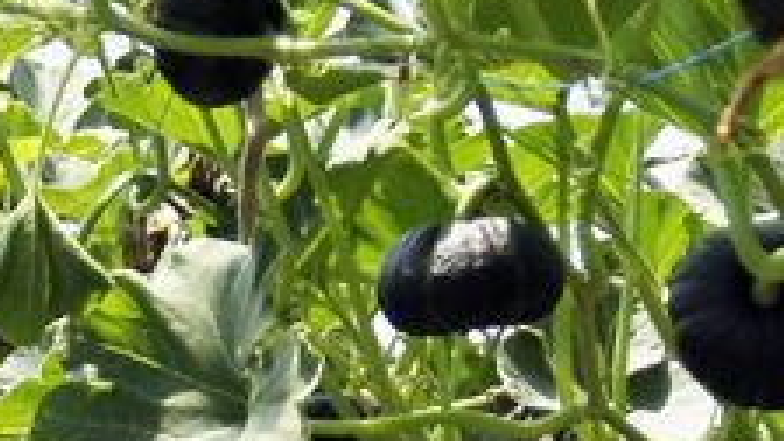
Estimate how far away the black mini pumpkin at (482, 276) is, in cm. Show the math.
Opposite edges: (376, 288), (565, 262)
Real size ≈ 12.0 cm
Apparent size = √((565 − 376)² + (288 − 262)²) = 191 px
Focal length ≈ 2720 px
Distance from the camera = focal length × real size ÷ apparent size = 2720 × 12.0 ÷ 191 = 170.9 cm
